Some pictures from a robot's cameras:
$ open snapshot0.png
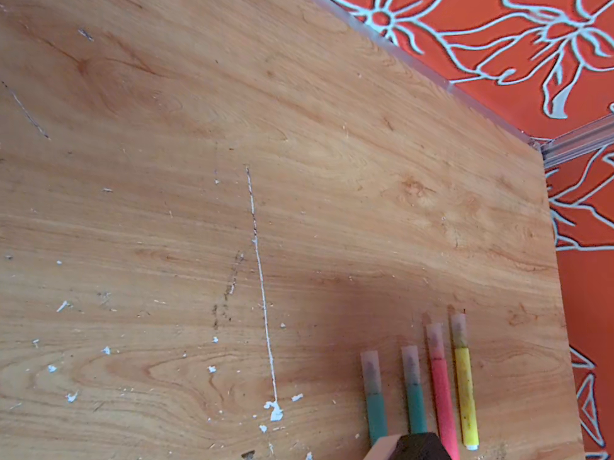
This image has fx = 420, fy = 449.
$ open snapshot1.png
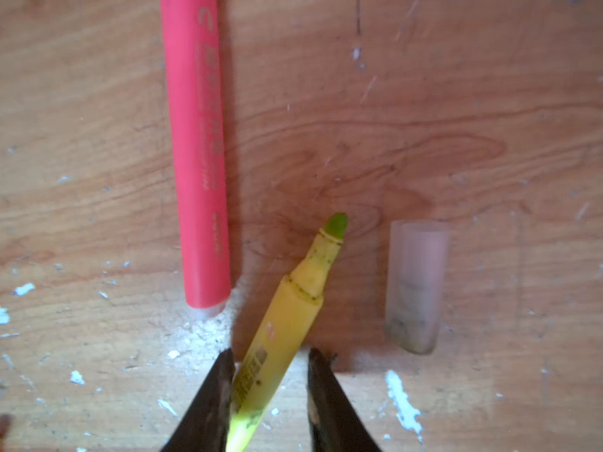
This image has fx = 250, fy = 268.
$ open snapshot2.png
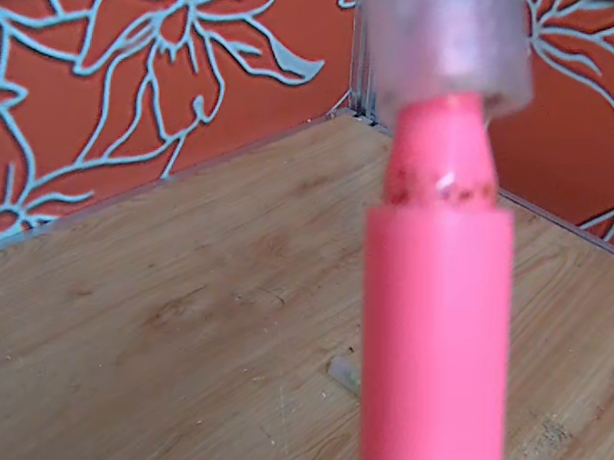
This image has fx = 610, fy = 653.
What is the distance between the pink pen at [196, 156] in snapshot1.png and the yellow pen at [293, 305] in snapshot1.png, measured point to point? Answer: The distance is about 5.2 centimetres.
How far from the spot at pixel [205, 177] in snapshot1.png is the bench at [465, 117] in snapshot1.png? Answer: Roughly 7.7 centimetres.
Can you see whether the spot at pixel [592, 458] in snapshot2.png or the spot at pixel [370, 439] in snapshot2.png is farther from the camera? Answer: The more distant is the spot at pixel [592, 458] in snapshot2.png.
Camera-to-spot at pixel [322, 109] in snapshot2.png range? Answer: The camera is 82.1 centimetres from the spot at pixel [322, 109] in snapshot2.png.
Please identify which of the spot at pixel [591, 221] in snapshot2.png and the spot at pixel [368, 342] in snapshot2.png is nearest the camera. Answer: Going with the spot at pixel [368, 342] in snapshot2.png.
